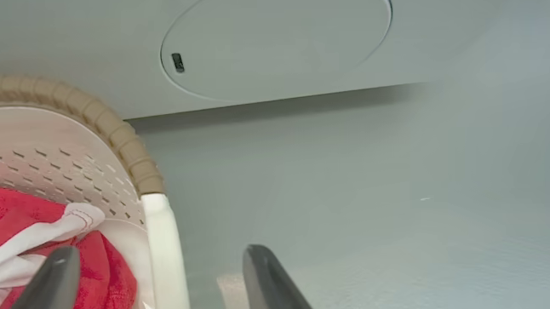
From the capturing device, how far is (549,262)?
27.2cm

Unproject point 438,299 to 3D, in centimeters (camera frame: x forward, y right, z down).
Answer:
(26.4, 9.7, 8.7)

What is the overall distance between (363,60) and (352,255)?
0.115 m

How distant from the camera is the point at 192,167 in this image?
29.8cm

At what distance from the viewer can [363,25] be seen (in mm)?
242

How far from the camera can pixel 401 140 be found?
30.4 centimetres

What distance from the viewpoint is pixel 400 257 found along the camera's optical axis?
0.900 ft

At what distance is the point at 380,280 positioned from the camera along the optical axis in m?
0.269

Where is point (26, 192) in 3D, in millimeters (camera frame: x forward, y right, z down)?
(204, -131, 17)

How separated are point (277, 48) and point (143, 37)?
0.236 ft

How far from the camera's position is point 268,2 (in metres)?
0.211

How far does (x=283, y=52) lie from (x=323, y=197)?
0.096 metres

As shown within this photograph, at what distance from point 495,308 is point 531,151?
100mm

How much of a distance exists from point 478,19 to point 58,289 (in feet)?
0.811

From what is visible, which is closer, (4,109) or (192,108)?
(4,109)

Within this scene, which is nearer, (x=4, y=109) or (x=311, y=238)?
(x=4, y=109)

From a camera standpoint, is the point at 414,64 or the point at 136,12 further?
the point at 414,64

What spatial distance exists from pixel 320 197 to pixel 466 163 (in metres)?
0.090

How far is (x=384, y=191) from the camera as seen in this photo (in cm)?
29.1

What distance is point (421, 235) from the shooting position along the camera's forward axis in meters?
0.280

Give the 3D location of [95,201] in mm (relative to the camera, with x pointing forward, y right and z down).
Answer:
(209, -93, 22)
